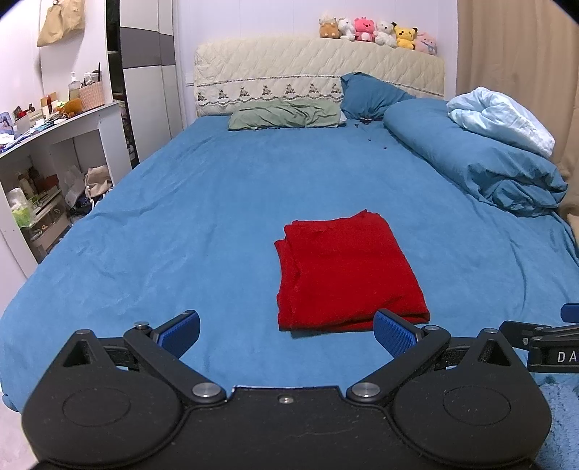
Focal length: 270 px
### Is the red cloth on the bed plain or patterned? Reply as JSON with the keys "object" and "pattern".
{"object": "red cloth", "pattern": "plain"}

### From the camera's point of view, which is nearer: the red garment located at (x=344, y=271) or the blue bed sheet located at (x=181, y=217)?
red garment

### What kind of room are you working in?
A bedroom

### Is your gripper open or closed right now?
Open

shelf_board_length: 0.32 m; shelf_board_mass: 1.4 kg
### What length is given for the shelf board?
0.32 m

